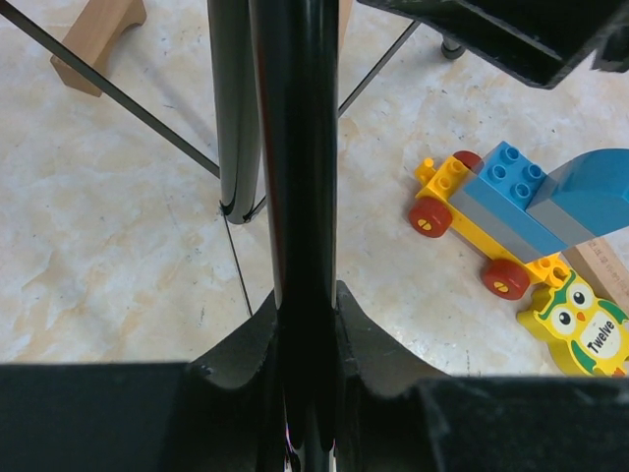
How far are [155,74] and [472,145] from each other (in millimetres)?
237

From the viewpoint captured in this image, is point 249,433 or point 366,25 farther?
point 366,25

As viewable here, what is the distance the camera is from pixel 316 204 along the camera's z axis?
8.2 centimetres

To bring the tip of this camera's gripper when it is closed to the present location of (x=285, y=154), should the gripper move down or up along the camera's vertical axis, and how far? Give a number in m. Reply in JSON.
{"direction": "up", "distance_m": 0.034}

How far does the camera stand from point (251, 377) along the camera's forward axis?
0.221ft

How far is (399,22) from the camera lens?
0.347m

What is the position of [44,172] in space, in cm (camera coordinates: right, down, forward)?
(-16.8, -3.9, 26.1)

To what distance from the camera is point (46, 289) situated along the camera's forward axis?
241 mm

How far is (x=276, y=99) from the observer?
0.071m

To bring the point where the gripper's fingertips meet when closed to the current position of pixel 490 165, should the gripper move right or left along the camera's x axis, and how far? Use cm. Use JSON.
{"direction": "right", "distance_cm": 10.0}

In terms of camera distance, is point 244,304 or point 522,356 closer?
point 244,304

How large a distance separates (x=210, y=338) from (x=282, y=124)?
0.658 feet

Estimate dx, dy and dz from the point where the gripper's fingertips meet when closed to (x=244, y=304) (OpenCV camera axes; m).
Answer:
(-0.042, 0.022, 0.109)

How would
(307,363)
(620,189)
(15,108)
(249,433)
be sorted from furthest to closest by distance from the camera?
(15,108)
(620,189)
(307,363)
(249,433)

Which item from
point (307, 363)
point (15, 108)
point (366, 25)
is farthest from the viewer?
point (366, 25)

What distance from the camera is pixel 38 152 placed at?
264 mm

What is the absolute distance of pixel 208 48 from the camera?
0.309 metres

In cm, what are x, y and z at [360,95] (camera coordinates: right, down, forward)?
(3.4, -10.5, 31.8)

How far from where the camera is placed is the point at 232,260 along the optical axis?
10.45 inches

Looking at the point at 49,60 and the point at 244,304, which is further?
the point at 49,60

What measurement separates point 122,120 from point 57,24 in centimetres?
9.0

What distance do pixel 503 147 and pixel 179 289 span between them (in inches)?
8.14

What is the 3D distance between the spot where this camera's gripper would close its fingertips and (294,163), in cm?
7.9

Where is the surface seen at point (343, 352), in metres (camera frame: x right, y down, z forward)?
(0.006, 0.025, 0.091)

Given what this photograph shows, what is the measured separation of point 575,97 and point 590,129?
3.0 centimetres

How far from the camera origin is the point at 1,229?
9.72 inches

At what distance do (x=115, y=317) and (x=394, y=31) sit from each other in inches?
11.64
